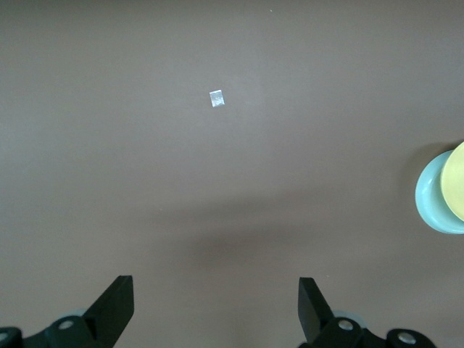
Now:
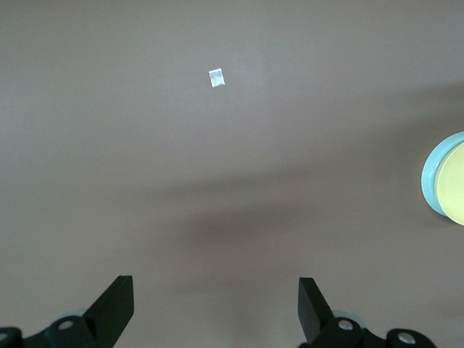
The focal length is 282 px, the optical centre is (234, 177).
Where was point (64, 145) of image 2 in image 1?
[72, 160]
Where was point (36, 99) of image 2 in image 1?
[48, 117]
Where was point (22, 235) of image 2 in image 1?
[26, 247]
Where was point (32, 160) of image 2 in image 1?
[41, 174]
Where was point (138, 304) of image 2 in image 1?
[136, 318]
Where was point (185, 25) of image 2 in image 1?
[189, 51]
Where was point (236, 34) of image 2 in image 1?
[236, 58]
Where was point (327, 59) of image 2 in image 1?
[321, 82]
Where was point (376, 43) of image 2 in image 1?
[367, 67]
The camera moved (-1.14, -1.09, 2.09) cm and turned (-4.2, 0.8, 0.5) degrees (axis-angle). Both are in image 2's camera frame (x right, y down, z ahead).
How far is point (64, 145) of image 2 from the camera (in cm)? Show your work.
Match in image 1: (72, 160)
Lens distortion: small
With the camera's turn undone = (72, 160) rotated by (4.2, -0.8, -0.5) degrees = (65, 140)
Parallax in y = 140 − 145 = -5 px, too small to triangulate
Depth ≈ 53.9 cm
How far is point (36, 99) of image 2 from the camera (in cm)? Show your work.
Match in image 1: (48, 117)
Lens distortion: small
With the camera's turn undone = (48, 117) rotated by (4.2, -0.8, -0.5) degrees = (38, 96)
Parallax in y = 96 − 99 = -3 px, too small to triangulate
Depth ≈ 52.2 cm
